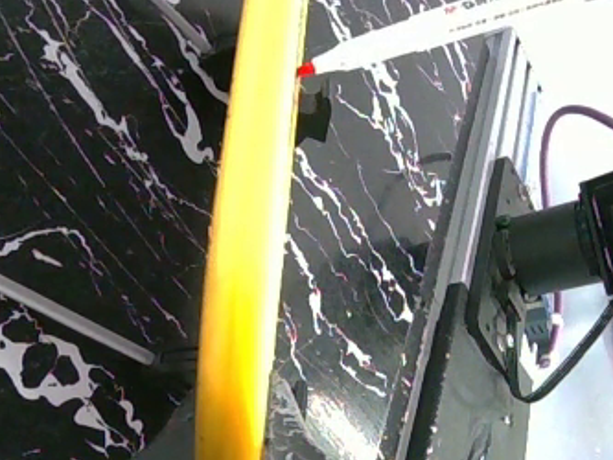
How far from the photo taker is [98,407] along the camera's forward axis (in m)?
0.231

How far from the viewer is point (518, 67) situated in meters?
0.756

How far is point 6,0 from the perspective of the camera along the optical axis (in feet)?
0.814

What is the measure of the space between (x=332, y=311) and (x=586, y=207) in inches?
9.17

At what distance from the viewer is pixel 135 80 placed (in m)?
0.291

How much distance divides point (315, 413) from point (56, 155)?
0.167 m

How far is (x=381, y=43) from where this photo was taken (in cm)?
22.4

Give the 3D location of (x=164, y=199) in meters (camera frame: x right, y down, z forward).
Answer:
(-0.057, -0.012, 0.286)

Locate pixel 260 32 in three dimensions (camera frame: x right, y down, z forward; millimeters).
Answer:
(-5, -19, 73)

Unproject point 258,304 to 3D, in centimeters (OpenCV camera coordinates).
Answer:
(-0.4, 0.7, 6.5)

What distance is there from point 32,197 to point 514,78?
1.938ft

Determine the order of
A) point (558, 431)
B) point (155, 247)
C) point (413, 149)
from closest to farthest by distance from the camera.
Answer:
point (155, 247), point (413, 149), point (558, 431)

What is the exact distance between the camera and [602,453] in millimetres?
672

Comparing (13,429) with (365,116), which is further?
(365,116)

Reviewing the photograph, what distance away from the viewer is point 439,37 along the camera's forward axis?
0.219 m

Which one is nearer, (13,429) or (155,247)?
(13,429)

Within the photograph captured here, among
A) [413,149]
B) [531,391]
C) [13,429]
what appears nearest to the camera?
[13,429]

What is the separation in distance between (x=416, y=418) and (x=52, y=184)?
0.267 meters

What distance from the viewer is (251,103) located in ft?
0.226

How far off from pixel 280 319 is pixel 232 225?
0.873ft

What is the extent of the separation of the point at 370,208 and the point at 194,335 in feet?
0.587

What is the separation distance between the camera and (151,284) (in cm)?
26.7

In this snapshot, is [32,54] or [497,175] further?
[497,175]
